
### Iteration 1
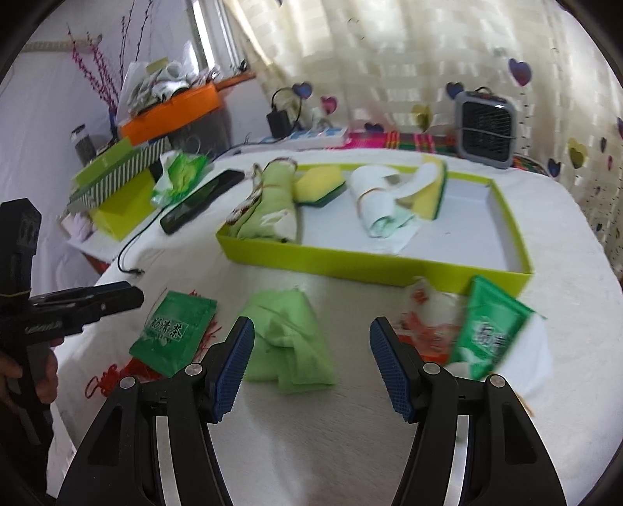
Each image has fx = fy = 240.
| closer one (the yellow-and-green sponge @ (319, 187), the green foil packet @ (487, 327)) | The green foil packet |

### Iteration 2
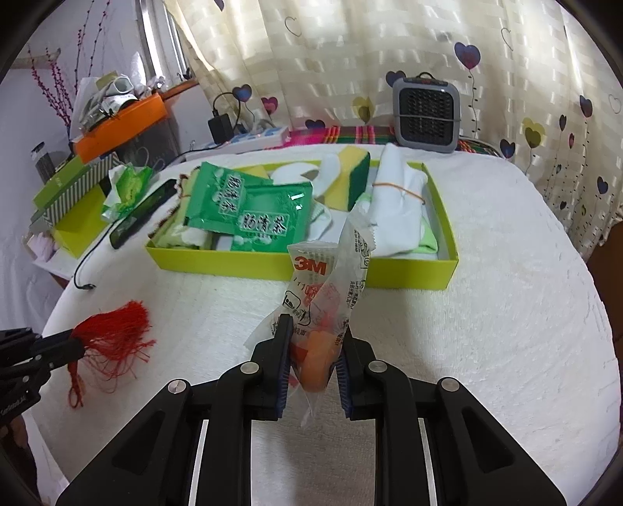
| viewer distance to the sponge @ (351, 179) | 8.0 in |

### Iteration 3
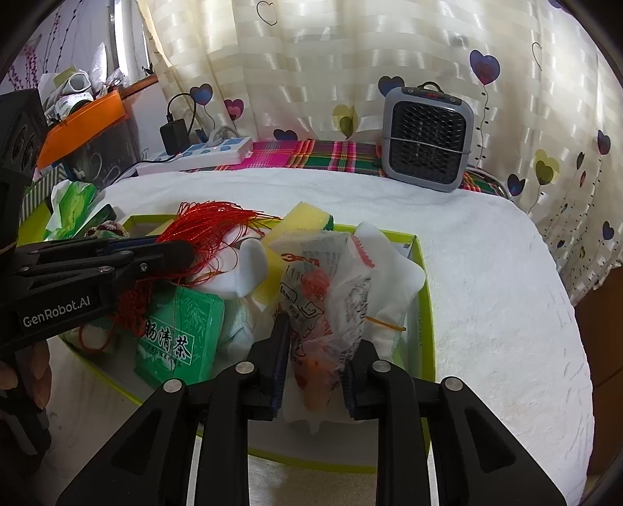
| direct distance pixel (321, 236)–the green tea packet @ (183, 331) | 3.7 in |
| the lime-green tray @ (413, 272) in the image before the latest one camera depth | 6.0 in |
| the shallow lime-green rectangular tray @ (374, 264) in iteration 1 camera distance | 6.6 in |
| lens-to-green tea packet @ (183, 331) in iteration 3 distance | 4.7 in |
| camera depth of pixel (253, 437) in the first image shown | 4.7 in |
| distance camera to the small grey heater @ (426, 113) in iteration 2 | 12.0 in |
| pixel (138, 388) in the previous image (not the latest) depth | 5.4 in |
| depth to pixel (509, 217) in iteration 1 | 6.5 in |
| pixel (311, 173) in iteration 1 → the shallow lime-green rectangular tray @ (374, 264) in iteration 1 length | 6.2 in |
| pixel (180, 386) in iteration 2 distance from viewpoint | 2.5 in |
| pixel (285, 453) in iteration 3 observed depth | 3.9 in |
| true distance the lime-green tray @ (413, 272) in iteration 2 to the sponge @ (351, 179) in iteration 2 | 4.0 in |
